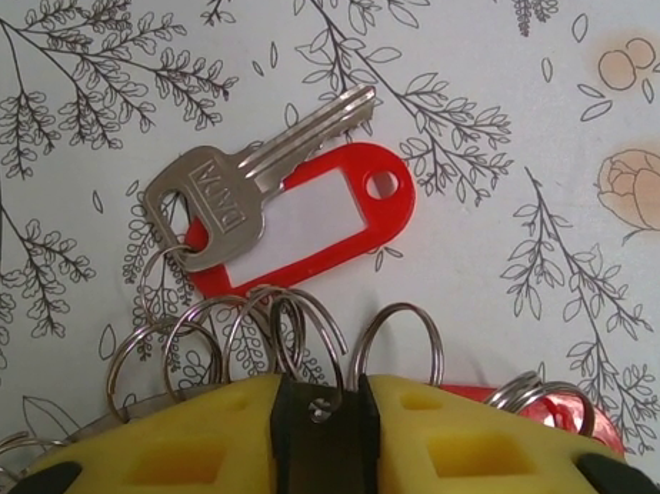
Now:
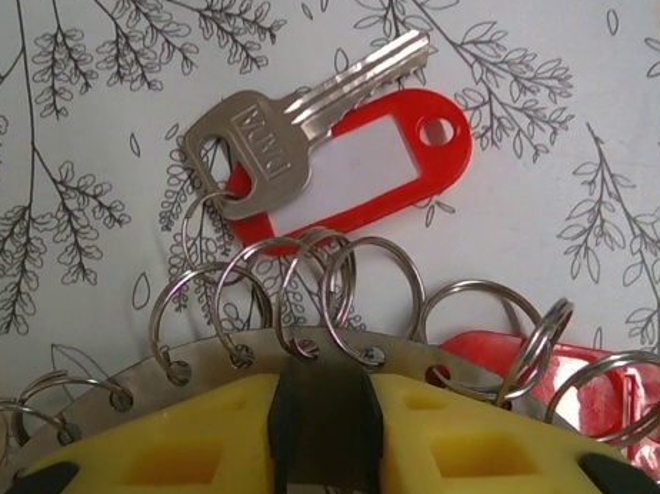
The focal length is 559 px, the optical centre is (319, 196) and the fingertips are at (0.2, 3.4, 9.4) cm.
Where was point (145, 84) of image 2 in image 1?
[105, 143]
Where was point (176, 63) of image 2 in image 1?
[135, 122]
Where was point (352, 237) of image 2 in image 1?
[305, 287]
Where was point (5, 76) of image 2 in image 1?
out of view
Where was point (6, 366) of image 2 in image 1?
out of view
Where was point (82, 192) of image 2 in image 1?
[48, 248]
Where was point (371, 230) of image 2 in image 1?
[323, 279]
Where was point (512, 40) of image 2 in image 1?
[453, 90]
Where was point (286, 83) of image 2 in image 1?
[240, 138]
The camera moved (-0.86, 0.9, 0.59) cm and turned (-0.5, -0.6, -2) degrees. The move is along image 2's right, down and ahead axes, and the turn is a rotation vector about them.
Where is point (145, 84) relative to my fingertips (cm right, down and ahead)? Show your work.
In image 1: (105, 143)
Lens distortion: small
Without the rotation = (105, 143) rotated by (0.5, 0.6, 2) degrees = (114, 131)
Shift in y = 131 − 84 = 47 px
Pixels from centre = 131 − 196 = -65 px
Depth = (focal length × move down − pixels from centre × move ahead) ÷ shift = (559 × 0.9 − (-65) × 0.59) ÷ 47 = (503.1 − (-38.35)) ÷ 47 = 541.45 ÷ 47 = 11.5 cm
Right of the camera = (x − centre x) × depth ÷ focal length = (145 − 319) × 11.5 ÷ 559 = -3.6 cm
Down from the camera = (y − centre y) × depth ÷ focal length = (84 − 196) × 11.5 ÷ 559 = -2.3 cm
Offset = (right, down, depth) − fingertips = (-3.6, -2.3, 11.5) − (0.2, 3.4, 9.4) = (-3.8, -5.7, 2.1) cm
Between the fingers? no
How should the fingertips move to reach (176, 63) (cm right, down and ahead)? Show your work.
In image 1: (135, 122)
Lens distortion: small
Without the rotation = (135, 122) rotated by (0.5, 0.6, 2) degrees = (144, 111)
Shift in y = 111 − 63 = 48 px
Pixels from centre = 111 − 196 = -85 px
Depth = (focal length × move down − pixels from centre × move ahead) ÷ shift = (559 × 0.9 − (-85) × 0.59) ÷ 48 = (503.1 − (-50.15)) ÷ 48 = 553.25 ÷ 48 = 11.5 cm
Right of the camera = (x − centre x) × depth ÷ focal length = (176 − 319) × 11.5 ÷ 559 = -2.9 cm
Down from the camera = (y − centre y) × depth ÷ focal length = (63 − 196) × 11.5 ÷ 559 = -2.7 cm
Offset = (right, down, depth) − fingertips = (-2.9, -2.7, 11.5) − (0.2, 3.4, 9.4) = (-3.1, -6.1, 2.1) cm
Between the fingers? no
